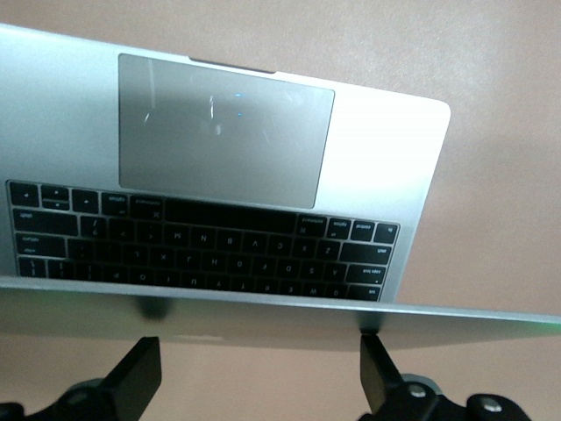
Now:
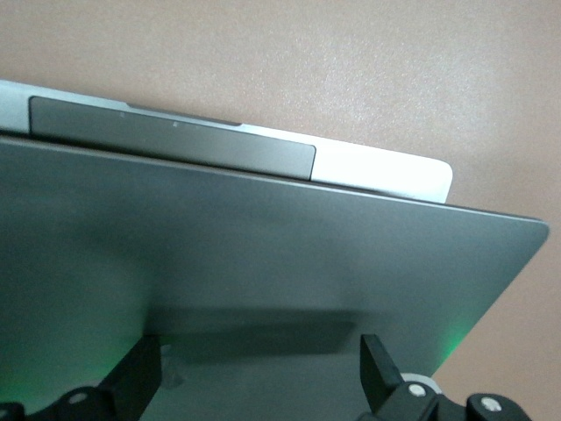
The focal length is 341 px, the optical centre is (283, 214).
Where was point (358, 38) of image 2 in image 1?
out of view
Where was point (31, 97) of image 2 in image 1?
[119, 55]
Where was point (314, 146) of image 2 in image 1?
[333, 91]
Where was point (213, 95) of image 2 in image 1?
[253, 50]
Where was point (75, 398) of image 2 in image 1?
on the gripper
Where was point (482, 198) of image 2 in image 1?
[478, 136]
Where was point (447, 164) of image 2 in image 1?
[447, 106]
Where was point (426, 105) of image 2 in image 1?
[428, 54]
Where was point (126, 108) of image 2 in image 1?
[188, 61]
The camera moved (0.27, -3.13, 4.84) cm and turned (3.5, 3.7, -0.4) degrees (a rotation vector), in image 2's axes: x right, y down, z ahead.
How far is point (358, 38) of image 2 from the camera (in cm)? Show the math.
In image 1: out of view, so can't triangulate
Estimated depth: about 17.3 cm
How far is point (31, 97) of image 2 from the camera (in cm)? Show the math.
In image 1: (119, 55)
Lens distortion: small
Without the rotation = (119, 55) rotated by (-3.5, -3.7, 0.4) degrees = (97, 74)
Parallax in x = 97 - 31 = 66 px
Pixels from centre = 97 - 283 = -186 px
Depth = (focal length * move right - pixels from centre * move ahead) / parallax = (341 * 0.27 - (-186) * 4.84) / 66 = (92.07 - (-900.24)) / 66 = 992.31 / 66 = 15.0 cm
